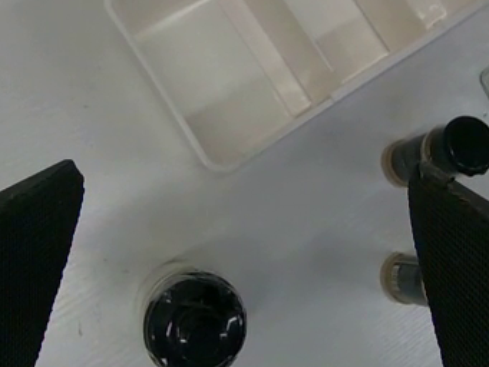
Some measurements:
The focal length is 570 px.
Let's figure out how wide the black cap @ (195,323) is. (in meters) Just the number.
0.056
